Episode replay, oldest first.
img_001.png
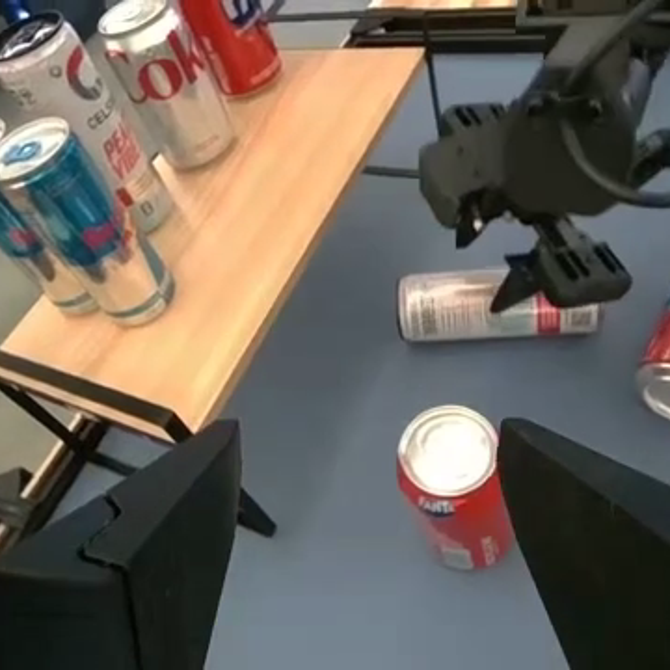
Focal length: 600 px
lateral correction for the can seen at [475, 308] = right
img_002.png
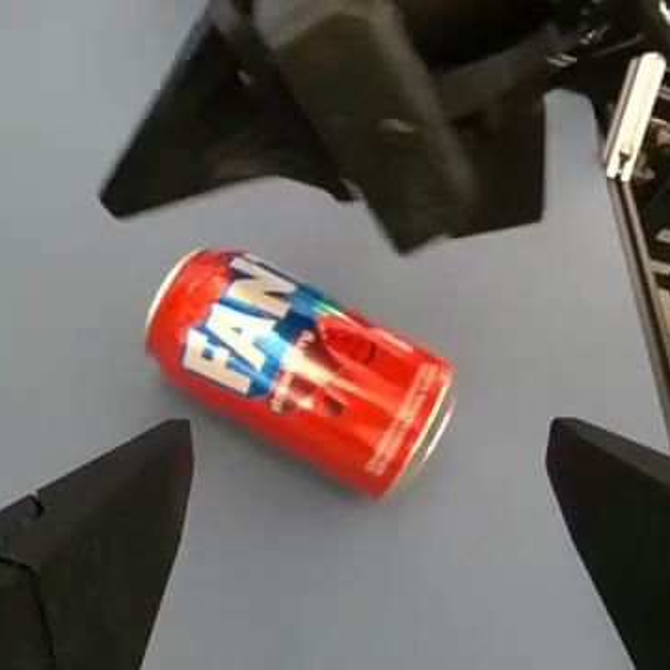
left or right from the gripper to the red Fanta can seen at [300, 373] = left
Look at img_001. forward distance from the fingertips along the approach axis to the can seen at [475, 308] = 34.6 centimetres
